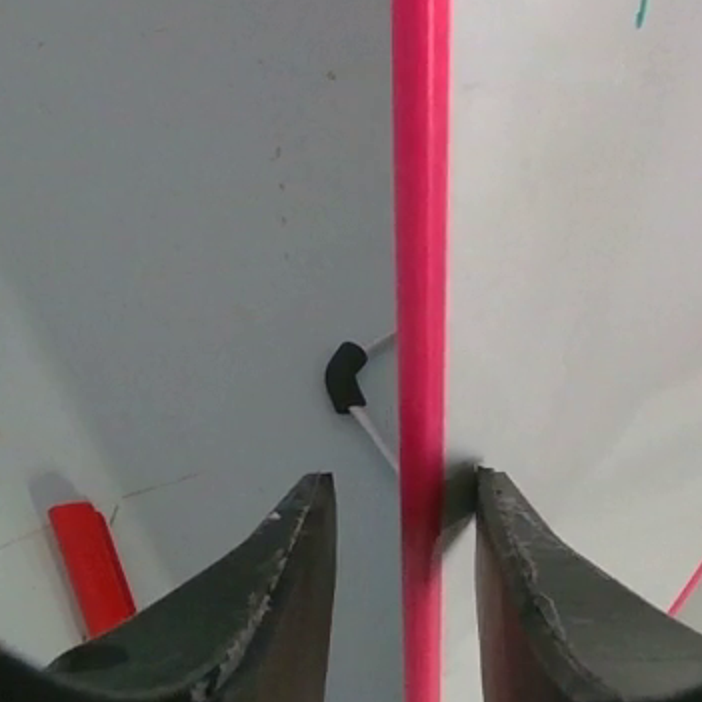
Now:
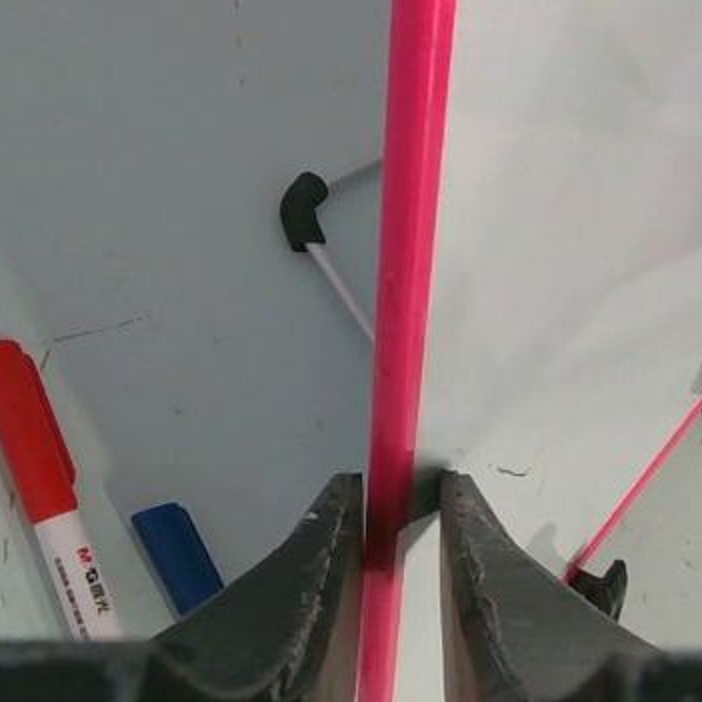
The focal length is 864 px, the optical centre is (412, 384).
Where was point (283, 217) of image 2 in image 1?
[327, 382]
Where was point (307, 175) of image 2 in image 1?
[347, 344]
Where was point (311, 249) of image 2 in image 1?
[353, 411]
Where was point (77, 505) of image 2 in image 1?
hidden
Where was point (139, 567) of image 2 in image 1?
hidden
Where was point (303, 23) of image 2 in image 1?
[342, 197]
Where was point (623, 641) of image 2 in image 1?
on the gripper
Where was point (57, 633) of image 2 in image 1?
out of view
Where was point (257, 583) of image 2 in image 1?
on the gripper
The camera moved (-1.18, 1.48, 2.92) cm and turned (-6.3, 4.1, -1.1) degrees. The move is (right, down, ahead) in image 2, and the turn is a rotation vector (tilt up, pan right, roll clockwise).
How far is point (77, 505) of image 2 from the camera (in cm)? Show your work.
Same point in image 1: hidden, so can't triangulate
Estimated depth ≈ 19.9 cm
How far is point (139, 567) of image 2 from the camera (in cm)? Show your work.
Same point in image 1: hidden, so can't triangulate
Estimated depth ≈ 21.1 cm
